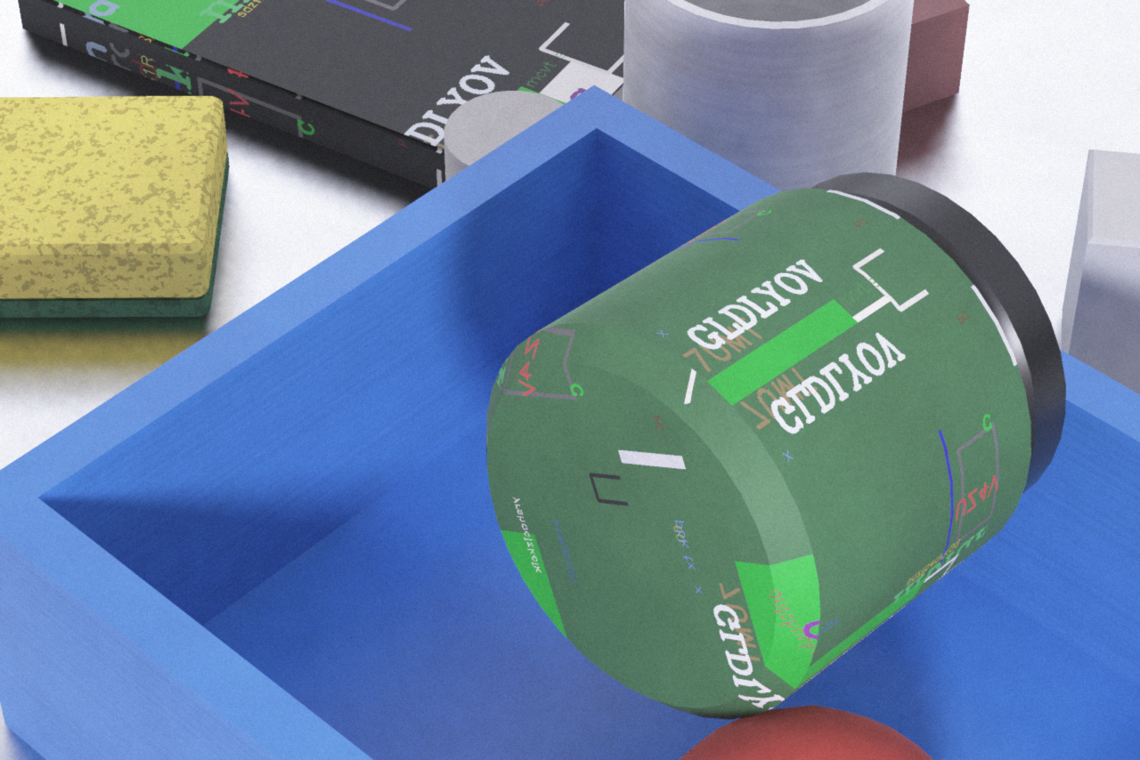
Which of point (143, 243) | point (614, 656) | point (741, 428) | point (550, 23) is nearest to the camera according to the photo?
point (741, 428)

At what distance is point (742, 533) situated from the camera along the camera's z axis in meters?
0.52

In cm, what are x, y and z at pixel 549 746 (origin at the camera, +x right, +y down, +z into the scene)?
(-0.5, 8.4, 62.1)

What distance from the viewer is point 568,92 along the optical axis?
0.78 meters

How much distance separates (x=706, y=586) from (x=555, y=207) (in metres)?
0.17

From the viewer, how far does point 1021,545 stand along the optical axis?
2.092 ft

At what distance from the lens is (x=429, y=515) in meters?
0.67

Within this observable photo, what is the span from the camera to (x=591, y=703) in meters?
0.63

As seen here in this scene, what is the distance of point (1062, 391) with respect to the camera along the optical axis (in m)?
0.57

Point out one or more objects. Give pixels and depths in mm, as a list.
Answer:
- jar (773, 439): 512 mm

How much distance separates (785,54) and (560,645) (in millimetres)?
160

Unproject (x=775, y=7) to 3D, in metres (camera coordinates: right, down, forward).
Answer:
(0.057, -0.104, 0.760)

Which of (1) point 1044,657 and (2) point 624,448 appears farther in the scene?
(1) point 1044,657

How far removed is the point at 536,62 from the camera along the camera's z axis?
0.79 meters

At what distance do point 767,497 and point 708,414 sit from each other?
1.9 centimetres

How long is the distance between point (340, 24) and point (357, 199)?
0.215 feet

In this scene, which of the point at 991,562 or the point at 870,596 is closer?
the point at 870,596

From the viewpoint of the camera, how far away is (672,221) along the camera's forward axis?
66.9 centimetres
